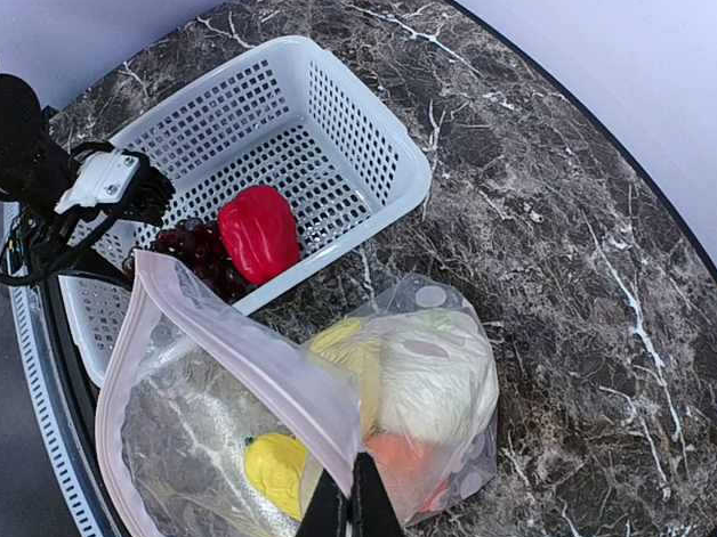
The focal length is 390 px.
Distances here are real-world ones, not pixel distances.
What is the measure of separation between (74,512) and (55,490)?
0.137 ft

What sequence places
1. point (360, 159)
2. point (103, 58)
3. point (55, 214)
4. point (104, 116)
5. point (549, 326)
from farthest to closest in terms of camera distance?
point (103, 58), point (104, 116), point (360, 159), point (549, 326), point (55, 214)

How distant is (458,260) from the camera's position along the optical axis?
0.387 meters

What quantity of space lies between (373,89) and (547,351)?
375mm

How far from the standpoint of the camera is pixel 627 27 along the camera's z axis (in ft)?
1.043

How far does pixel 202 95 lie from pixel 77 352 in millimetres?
346

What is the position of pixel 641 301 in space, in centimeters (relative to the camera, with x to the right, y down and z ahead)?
(30.9, 3.5, 35.1)

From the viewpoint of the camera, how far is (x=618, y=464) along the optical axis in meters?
0.302

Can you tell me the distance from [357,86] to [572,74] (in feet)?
1.066

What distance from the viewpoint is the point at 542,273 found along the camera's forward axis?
0.374 m

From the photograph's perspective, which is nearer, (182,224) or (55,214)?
(55,214)

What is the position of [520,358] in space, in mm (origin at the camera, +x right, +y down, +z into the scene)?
(156, 87, 350)

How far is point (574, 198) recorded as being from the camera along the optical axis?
0.396 metres

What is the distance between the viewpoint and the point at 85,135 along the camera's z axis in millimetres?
517

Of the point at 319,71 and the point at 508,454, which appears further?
the point at 319,71

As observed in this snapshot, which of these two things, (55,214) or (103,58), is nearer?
(55,214)

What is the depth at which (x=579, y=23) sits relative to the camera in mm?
375

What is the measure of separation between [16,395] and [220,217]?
41.4 cm

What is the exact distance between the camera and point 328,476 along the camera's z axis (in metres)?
0.079

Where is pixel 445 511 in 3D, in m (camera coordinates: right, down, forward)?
(0.083, 0.226, 0.311)

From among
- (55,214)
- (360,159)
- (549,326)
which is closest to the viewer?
(55,214)

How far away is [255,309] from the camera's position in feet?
0.933

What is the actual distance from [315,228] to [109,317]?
23.3 cm
